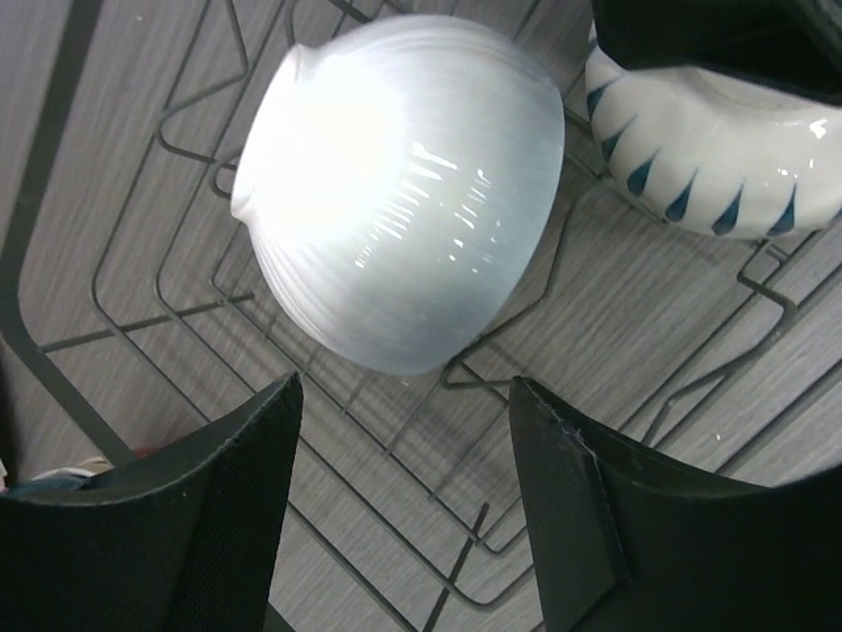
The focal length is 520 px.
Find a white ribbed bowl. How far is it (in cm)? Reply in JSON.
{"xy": [399, 171], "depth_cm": 12.7}
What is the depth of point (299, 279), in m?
0.145
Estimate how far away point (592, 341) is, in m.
0.228
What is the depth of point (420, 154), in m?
0.126
